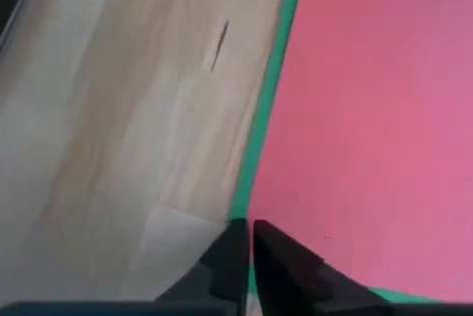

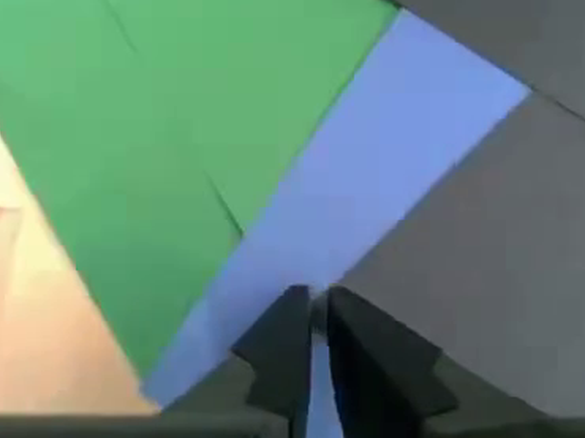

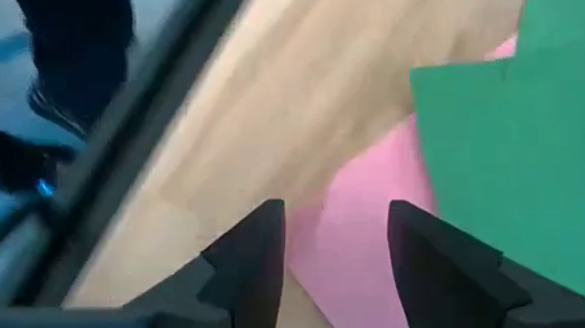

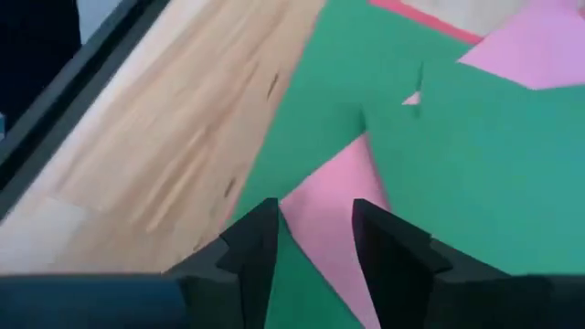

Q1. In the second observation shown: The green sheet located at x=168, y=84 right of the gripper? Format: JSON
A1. {"result": false}

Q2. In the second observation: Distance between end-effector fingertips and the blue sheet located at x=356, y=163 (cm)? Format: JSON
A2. {"result_cm": 4.0}

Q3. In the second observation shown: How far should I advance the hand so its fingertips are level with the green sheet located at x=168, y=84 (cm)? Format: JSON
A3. {"result_cm": 3.0}

